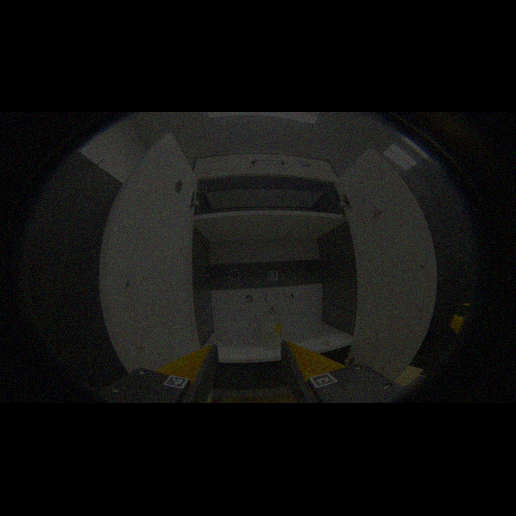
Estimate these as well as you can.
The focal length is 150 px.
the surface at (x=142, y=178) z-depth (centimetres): 14.6
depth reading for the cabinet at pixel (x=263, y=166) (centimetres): 43.4
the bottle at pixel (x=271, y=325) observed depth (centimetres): 40.0
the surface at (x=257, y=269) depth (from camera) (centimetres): 65.3
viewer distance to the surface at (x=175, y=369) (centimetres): 7.7
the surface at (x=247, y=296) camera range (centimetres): 63.0
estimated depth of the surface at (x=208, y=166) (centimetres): 41.9
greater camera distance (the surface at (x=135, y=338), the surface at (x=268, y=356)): surface at (x=268, y=356)
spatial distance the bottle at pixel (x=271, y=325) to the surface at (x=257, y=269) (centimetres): 30.4
